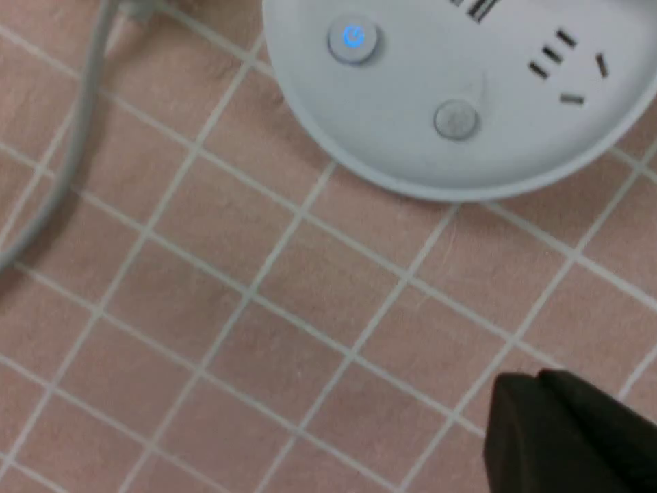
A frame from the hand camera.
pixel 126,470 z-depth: 257 mm.
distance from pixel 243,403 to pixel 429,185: 117 mm.
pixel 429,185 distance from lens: 209 mm.
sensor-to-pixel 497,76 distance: 203 mm.
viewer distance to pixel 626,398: 252 mm.
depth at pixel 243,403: 252 mm.
